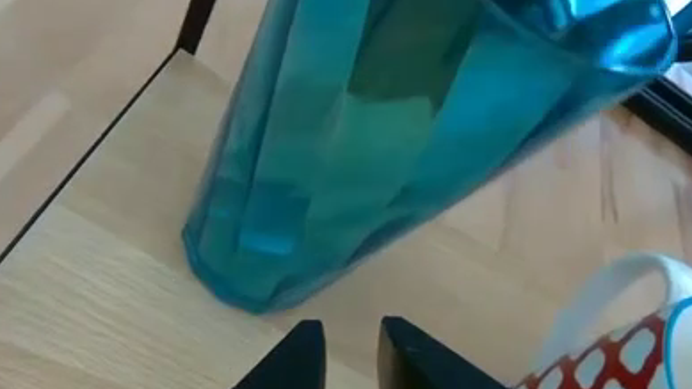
dist point (153, 201) to point (536, 119), in centimeters? 15.5 cm
how far apart point (203, 112) and point (657, 338)
Give it in centimeters. 20.4 cm
Ranking point (557, 240) and point (536, 119) by distance from the camera, which comes out farther? point (557, 240)
